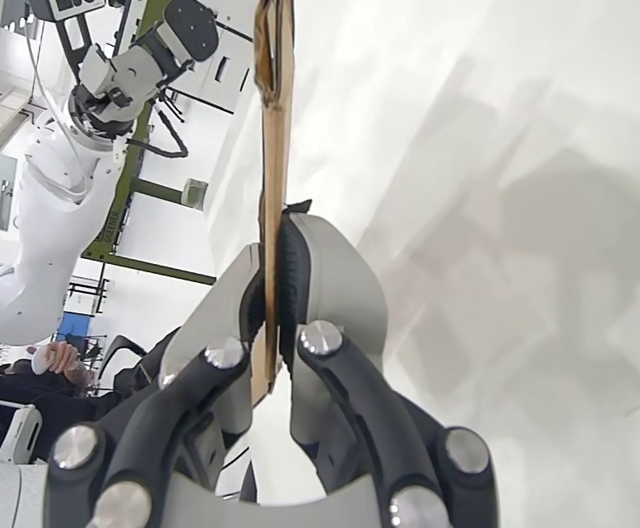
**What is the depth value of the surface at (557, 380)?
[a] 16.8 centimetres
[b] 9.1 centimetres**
a

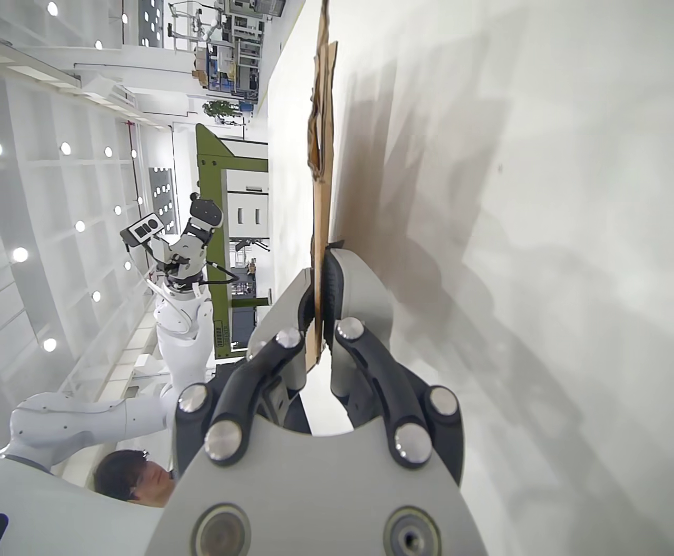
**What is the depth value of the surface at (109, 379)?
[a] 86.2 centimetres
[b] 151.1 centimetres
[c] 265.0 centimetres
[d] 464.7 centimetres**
d

